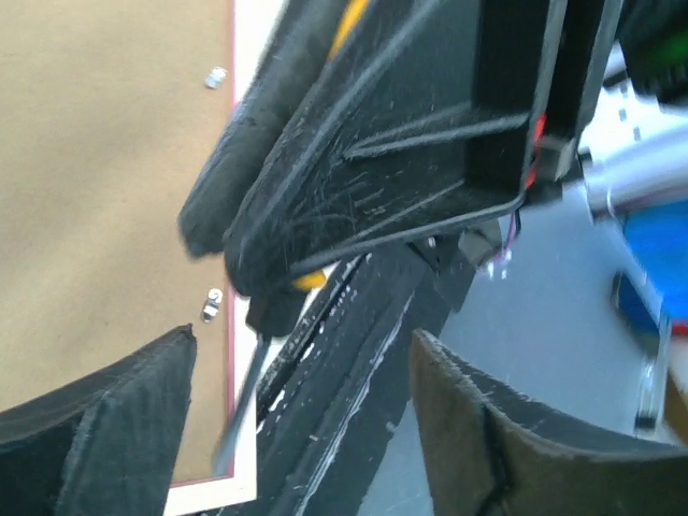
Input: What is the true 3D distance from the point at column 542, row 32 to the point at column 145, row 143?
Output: 0.272 m.
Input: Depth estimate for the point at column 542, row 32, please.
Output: 0.105 m.
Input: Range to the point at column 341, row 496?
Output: 0.355 m.
